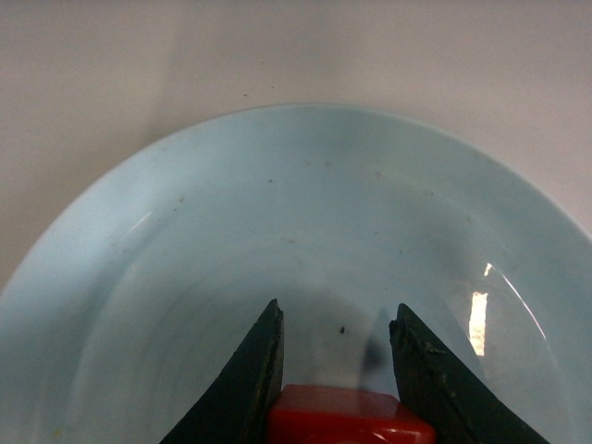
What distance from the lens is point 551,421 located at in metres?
0.099

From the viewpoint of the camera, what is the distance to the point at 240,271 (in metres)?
0.120

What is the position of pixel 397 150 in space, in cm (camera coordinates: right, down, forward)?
(3.0, -2.6, 11.9)

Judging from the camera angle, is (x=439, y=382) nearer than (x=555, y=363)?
Yes

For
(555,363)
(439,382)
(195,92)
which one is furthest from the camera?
(195,92)

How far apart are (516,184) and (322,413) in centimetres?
8.3

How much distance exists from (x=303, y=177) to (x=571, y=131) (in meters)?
0.092

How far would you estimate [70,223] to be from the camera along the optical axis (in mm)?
116

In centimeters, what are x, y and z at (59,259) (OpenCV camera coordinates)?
(-7.5, 0.9, 11.4)

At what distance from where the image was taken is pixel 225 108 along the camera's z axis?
14.4 centimetres

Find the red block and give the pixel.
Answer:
(351, 414)

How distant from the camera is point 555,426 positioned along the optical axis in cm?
9.9

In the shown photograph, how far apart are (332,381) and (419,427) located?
0.038 meters

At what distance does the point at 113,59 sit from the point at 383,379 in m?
0.166

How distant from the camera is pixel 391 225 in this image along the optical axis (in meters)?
0.119

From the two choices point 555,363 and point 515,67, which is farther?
point 515,67

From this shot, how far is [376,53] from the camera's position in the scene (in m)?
0.143

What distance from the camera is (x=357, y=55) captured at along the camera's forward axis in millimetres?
144
